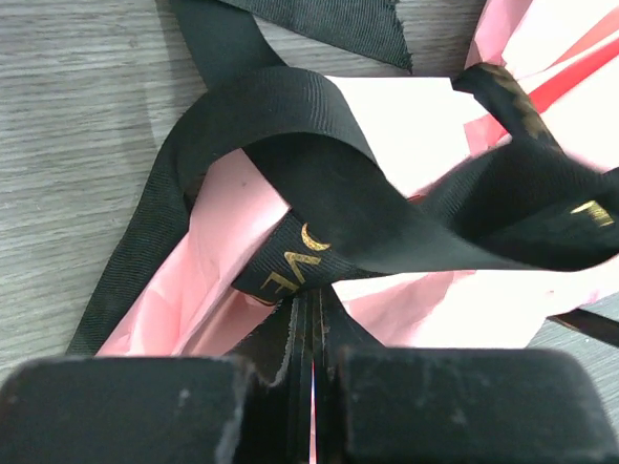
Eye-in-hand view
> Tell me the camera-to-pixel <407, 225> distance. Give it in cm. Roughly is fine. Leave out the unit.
11
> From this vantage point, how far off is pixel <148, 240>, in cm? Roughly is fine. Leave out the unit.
14
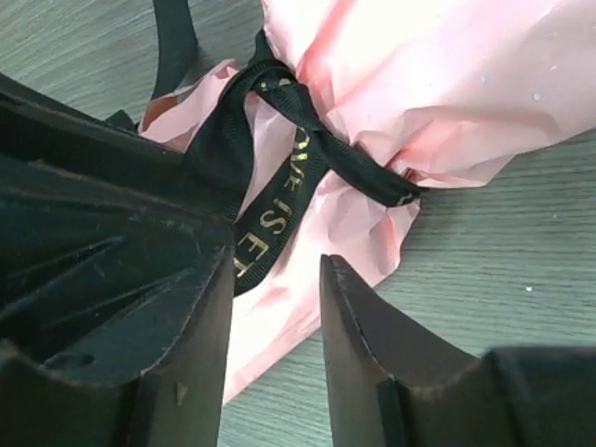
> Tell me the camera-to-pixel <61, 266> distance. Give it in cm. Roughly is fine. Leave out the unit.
14
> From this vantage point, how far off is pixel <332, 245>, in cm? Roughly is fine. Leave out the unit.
18
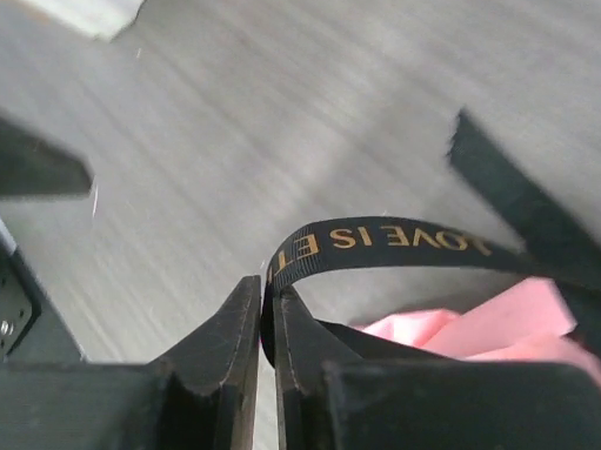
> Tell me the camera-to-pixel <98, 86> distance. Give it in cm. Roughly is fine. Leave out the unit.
38
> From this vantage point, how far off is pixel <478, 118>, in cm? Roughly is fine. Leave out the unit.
25
